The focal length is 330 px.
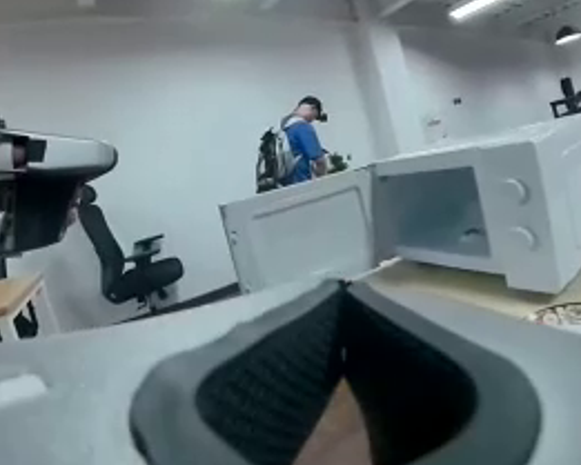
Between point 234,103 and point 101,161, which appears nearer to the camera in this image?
point 101,161

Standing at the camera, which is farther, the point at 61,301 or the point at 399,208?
the point at 61,301

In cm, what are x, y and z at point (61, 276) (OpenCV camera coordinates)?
(-175.7, 42.7, 250.0)

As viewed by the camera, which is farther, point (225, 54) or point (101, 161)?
point (225, 54)

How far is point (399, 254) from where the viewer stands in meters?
0.78

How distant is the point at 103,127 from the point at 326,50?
2.36 m

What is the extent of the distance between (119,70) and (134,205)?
1.12 metres

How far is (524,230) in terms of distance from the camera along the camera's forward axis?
42.5cm

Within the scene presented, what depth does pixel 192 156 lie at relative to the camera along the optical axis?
2833mm

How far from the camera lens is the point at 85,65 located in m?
2.33

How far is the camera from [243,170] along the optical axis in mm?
3043

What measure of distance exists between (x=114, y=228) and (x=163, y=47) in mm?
1562

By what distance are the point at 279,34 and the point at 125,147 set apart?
1.84 m

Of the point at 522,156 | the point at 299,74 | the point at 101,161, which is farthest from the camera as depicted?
the point at 299,74

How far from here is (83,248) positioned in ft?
8.37

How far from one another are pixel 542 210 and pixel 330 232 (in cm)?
42.9

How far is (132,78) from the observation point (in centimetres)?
251.5

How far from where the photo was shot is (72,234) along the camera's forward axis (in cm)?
250.7

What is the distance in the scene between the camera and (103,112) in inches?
97.20

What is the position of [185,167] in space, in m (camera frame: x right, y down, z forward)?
(-0.898, -0.515, 2.820)

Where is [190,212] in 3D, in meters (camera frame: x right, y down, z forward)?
(-0.850, -0.148, 2.891)

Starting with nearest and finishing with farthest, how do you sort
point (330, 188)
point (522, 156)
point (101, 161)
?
1. point (101, 161)
2. point (522, 156)
3. point (330, 188)

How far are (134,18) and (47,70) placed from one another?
0.84 m
